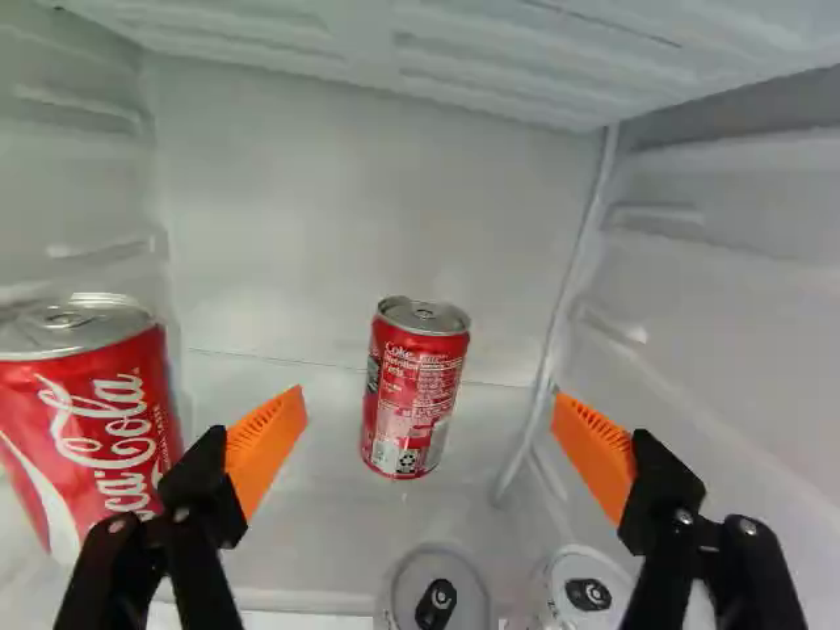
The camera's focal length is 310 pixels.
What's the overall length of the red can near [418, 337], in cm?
11 cm.
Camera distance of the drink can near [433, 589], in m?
It's 0.16 m away.
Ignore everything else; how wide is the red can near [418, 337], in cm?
roughly 5 cm
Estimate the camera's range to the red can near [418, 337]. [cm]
I'd say 16 cm.
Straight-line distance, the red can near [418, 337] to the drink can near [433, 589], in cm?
I get 13 cm.
